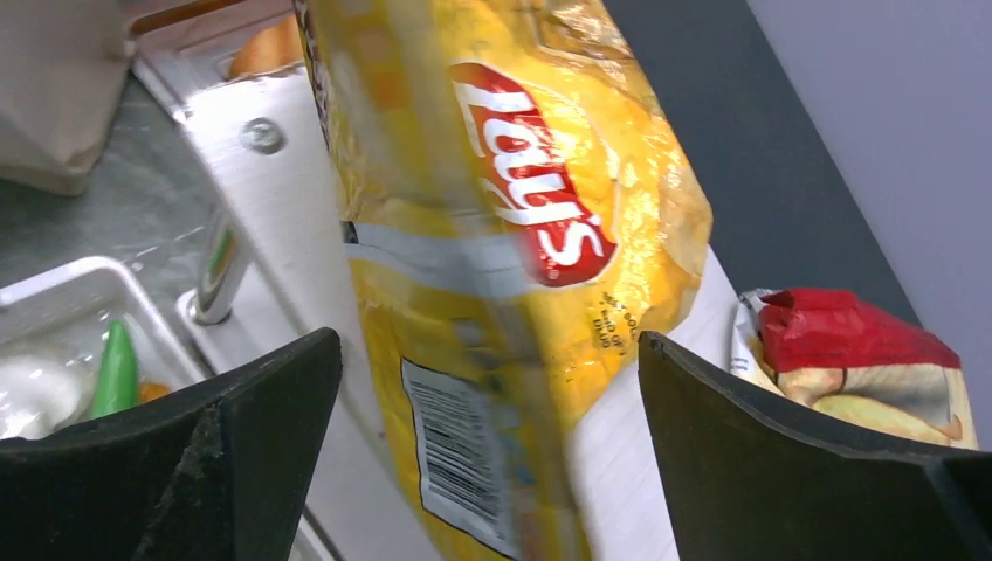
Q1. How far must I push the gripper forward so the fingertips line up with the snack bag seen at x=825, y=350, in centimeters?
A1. 6.3 centimeters

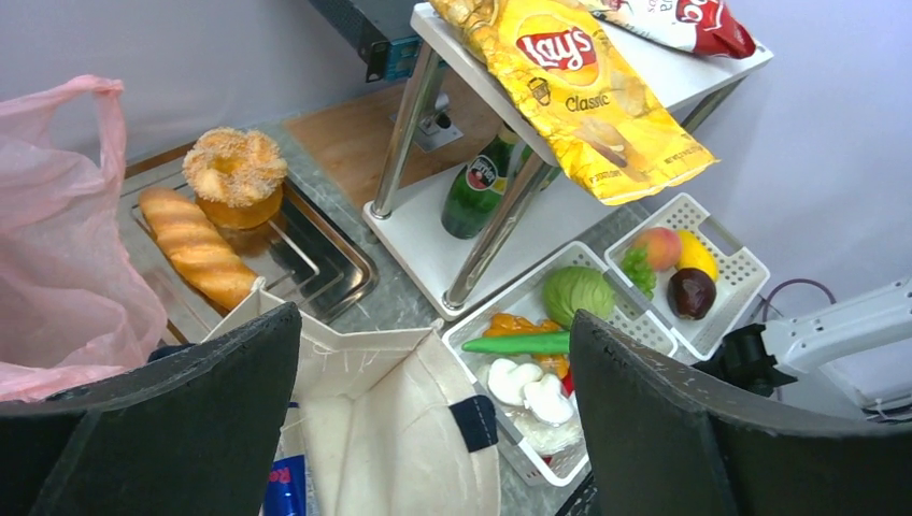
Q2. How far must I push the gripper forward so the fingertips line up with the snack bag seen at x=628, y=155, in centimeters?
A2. 22.6 centimeters

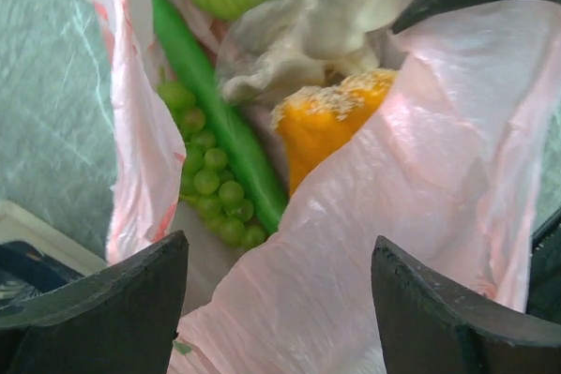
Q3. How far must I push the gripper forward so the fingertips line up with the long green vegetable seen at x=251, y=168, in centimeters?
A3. 12.7 centimeters

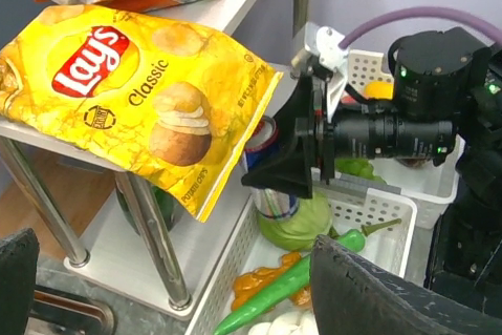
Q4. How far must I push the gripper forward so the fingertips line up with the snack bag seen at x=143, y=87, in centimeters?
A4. 21.5 centimeters

